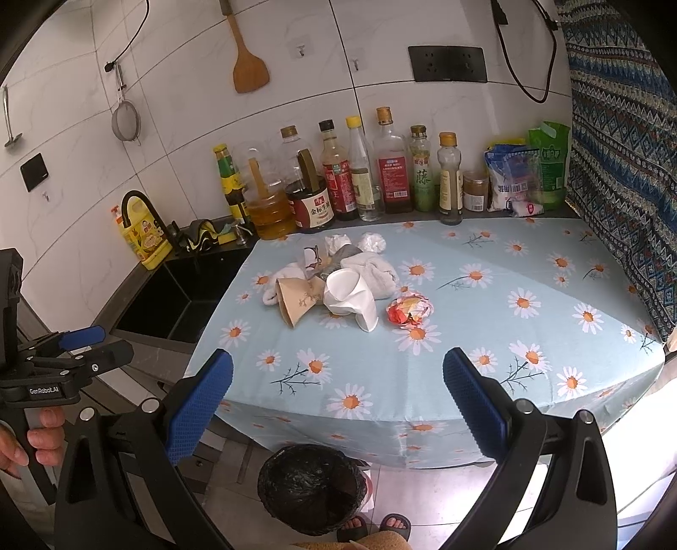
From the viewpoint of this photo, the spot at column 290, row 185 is 22.7 inches away.
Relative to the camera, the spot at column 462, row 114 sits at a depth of 17.6 inches.
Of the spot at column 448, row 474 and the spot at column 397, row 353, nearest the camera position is the spot at column 397, row 353.
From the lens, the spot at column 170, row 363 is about 16.1 inches away.
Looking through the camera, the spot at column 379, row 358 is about 13.2 inches away.
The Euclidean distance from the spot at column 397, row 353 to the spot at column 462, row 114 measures 20.9 inches.
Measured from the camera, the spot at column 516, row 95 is 14.6 inches away.
